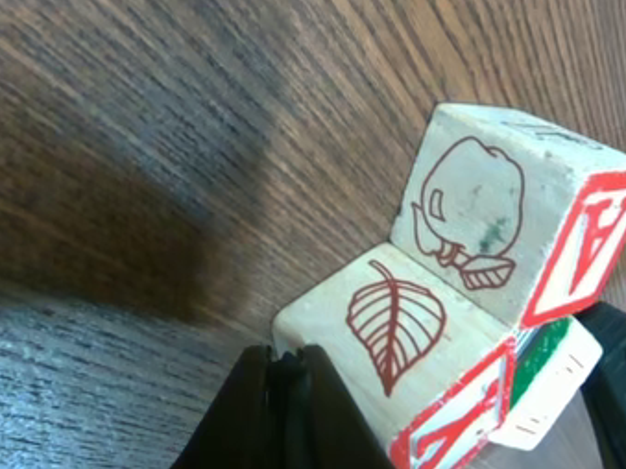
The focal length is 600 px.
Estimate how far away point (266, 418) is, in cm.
7.4
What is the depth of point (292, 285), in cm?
10.6
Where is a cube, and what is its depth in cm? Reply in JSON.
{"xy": [418, 348], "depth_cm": 9.6}
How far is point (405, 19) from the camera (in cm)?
9.5
